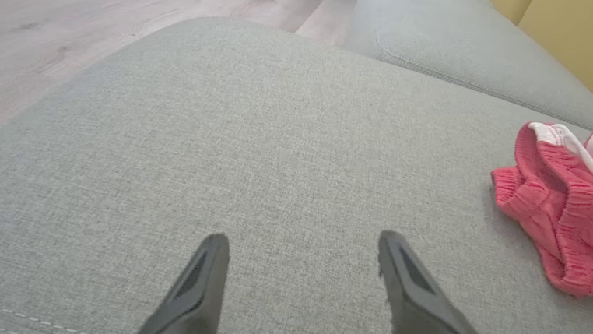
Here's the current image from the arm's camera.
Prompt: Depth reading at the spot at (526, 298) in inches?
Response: 9 inches

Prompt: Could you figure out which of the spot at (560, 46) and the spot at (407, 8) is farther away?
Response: The spot at (560, 46)

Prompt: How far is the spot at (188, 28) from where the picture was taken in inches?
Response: 18 inches

